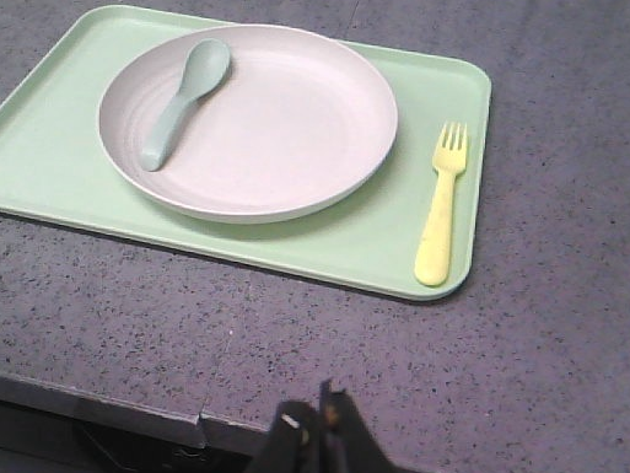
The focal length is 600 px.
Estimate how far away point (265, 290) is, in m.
0.40
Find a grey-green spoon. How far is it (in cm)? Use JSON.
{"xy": [206, 63], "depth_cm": 51.3}
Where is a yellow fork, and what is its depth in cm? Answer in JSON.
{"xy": [434, 256], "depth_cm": 40.0}
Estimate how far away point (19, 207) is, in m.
0.43
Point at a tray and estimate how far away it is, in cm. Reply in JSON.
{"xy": [35, 164], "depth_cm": 45.9}
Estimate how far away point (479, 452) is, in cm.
33.2
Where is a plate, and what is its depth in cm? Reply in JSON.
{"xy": [297, 128], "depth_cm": 48.9}
